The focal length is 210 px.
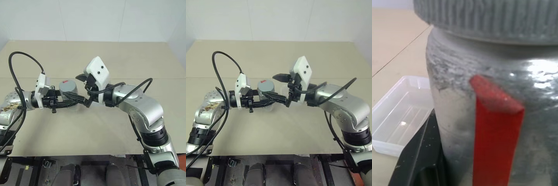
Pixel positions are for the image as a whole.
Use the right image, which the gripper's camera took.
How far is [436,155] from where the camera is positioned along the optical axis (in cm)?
6.1

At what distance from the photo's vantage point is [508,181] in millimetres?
57

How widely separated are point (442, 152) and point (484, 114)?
19mm

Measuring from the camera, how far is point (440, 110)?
5.8 cm

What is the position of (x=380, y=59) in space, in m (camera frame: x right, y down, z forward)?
(-0.171, -0.068, 0.423)

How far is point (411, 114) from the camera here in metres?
0.296

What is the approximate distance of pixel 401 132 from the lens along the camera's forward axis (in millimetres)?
269

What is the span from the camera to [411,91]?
30.6cm

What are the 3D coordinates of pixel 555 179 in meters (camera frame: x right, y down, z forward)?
(0.027, 0.026, 0.060)

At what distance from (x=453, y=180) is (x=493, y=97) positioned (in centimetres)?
3.1

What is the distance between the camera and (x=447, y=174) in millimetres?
67

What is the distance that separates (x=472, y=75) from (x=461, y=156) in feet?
0.076

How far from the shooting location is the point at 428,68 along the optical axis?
0.062 metres

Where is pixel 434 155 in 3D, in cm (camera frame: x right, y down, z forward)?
(-0.9, 1.9, 6.1)

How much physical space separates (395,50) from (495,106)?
0.443 m

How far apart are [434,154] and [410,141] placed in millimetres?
11

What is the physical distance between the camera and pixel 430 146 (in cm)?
6.4
